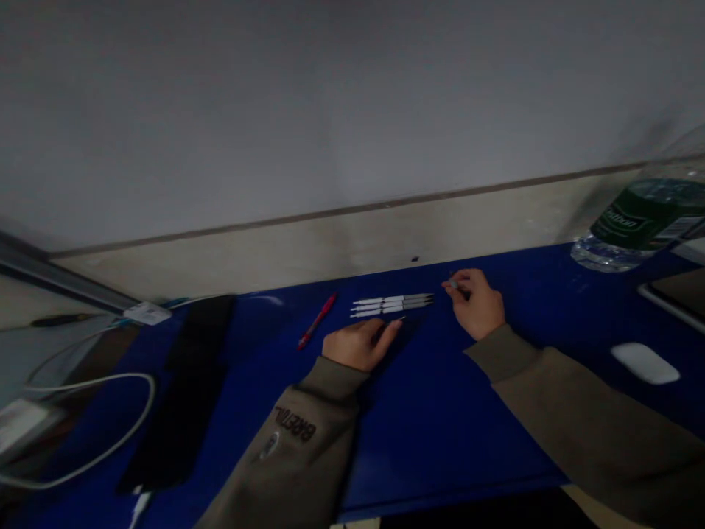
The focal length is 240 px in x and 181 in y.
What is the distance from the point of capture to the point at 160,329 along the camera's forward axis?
0.504m

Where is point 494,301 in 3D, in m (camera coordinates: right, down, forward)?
(0.193, 0.066, 0.302)

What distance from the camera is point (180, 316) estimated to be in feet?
1.687

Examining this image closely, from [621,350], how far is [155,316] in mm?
761

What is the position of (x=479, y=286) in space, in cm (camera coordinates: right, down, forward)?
(17.9, 4.0, 31.5)

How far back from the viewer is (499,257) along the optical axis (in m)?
0.477

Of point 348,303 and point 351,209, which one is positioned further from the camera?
point 348,303

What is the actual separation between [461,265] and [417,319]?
7.88 inches

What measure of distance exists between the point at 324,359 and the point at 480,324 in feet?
0.705

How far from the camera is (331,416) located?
10.48 inches

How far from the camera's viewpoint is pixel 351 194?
36.2cm

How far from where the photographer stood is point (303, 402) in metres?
0.274

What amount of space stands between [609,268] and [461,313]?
0.334 meters

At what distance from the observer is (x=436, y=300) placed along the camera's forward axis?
40.0 centimetres

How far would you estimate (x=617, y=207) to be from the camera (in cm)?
31.2

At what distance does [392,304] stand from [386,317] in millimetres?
32

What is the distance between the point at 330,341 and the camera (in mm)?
326

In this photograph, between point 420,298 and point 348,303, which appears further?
point 348,303

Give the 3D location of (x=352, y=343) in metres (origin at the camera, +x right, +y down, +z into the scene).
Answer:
(0.002, 0.131, 0.300)

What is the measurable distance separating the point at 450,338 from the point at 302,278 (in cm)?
32.4
